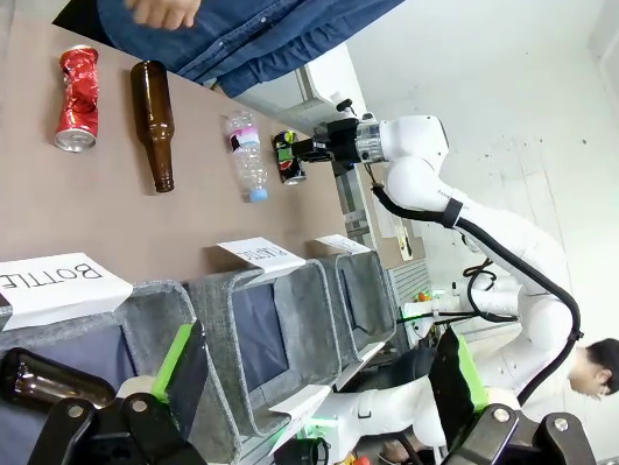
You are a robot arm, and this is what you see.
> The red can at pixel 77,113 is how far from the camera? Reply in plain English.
From where the picture was taken, the red can at pixel 77,113 is about 16.6 inches away.
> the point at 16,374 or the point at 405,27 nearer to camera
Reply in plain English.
Depth-wise, of the point at 16,374 and the point at 405,27, the nearer is the point at 16,374.
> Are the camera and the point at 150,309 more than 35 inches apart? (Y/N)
N
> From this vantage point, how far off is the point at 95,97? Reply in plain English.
The scene depth at the point at 95,97 is 17.6 inches.
